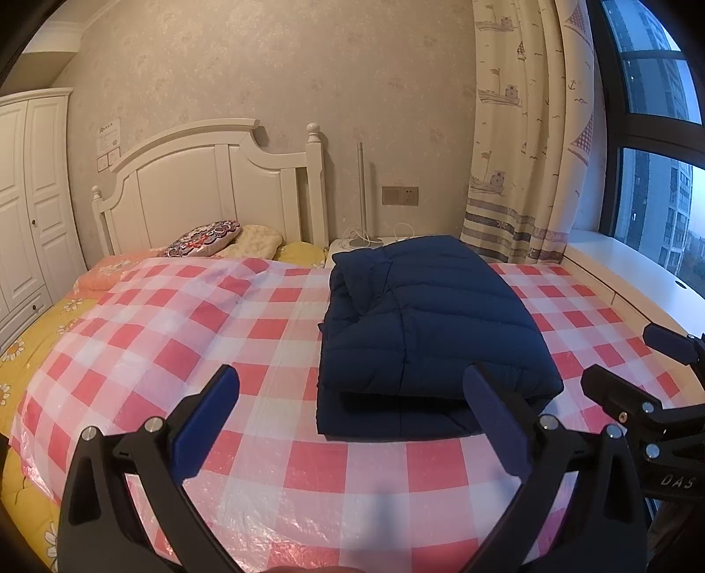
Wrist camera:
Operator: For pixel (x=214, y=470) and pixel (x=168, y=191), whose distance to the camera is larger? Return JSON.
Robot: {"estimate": "pixel (x=168, y=191)"}
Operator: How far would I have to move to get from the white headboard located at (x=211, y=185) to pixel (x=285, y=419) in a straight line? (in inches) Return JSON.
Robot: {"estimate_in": 49.2}
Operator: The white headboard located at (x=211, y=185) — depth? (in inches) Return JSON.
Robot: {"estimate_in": 44.7}
